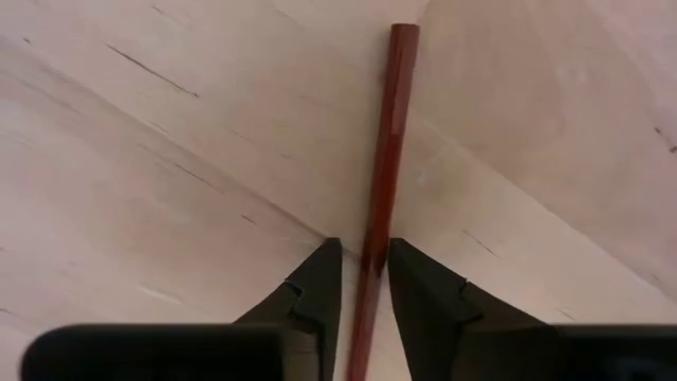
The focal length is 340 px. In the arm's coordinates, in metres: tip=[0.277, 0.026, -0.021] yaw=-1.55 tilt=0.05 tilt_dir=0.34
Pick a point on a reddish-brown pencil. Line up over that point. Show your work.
Reddish-brown pencil: at (405, 31)
Spot straight below the gripper: (368, 250)
Gap right in the image ≈ 0.005 m
Gap up in the image ≈ 0.062 m
Image right, in the arm's axes = (cos(yaw), sin(yaw)) = (cos(-1.55), sin(-1.55)) = (0.021, -1.000)
Image up, in the arm's axes = (-sin(yaw), cos(yaw)) = (1.000, 0.021)
Move = gap right · image right + gap up · image up = 0.005 · (0.021, -1.000) + 0.062 · (1.000, 0.021) = (0.062, -0.004) m
Goal = tip + move = (0.277, 0.026) + (0.062, -0.004) = (0.339, 0.022) m
Distance to move = √(0.062² + (-0.004)²) = 0.062 m
Already lined up (within 0.02 m)? 0.062 ≥ 0.02, so no
